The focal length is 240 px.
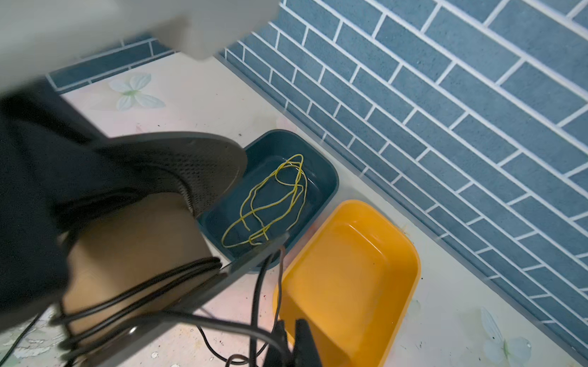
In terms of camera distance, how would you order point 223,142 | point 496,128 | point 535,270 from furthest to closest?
point 535,270 → point 496,128 → point 223,142

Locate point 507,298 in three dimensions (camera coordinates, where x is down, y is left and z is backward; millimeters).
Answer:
(224, -445, -497)

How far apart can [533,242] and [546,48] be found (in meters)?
0.301

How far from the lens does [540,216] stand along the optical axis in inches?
15.61

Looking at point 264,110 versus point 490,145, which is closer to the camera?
point 490,145

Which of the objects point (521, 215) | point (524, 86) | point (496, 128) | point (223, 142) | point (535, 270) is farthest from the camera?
point (535, 270)

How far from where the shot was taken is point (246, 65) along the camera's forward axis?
63.0 cm

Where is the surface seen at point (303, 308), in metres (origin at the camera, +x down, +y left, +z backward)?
(0.182, -0.014, -0.361)

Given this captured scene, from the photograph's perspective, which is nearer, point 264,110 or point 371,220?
point 371,220

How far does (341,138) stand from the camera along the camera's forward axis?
563mm

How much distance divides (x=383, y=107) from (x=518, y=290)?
446 millimetres

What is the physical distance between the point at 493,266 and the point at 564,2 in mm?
426

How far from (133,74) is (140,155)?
1.795 feet

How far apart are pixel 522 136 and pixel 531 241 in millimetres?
193

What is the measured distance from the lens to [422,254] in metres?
0.479

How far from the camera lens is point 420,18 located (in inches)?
14.31

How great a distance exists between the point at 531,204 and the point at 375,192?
0.247 metres

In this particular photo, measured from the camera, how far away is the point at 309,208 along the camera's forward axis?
1.486 feet

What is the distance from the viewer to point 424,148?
0.456 m

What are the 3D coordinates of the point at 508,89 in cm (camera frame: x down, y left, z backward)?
(-12.2, -29.5, -34.3)

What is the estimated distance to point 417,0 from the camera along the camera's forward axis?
0.355 meters

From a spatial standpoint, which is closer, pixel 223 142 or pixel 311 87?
pixel 223 142

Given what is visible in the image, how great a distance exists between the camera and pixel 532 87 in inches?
12.91
